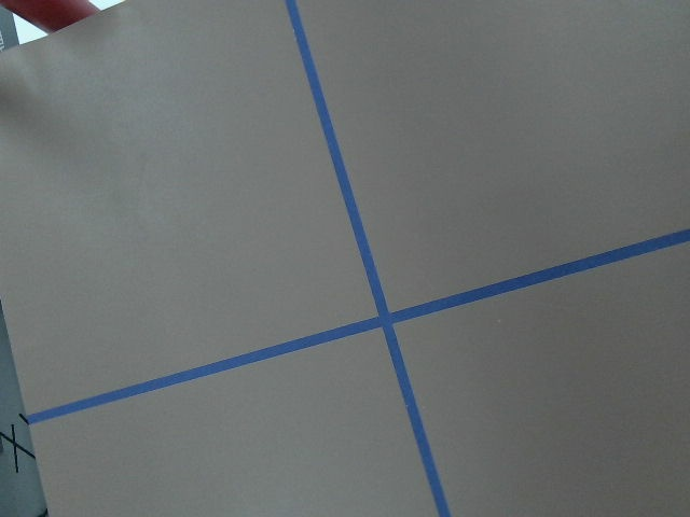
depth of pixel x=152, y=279 I'd say 20.6 inches.
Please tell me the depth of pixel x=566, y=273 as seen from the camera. I'd say 17.9 inches.
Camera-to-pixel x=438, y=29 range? The camera is 19.2 inches from pixel x=438, y=29.
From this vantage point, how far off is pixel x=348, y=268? Somewhere near 19.2 inches.
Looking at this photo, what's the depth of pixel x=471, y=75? I'd say 18.9 inches.
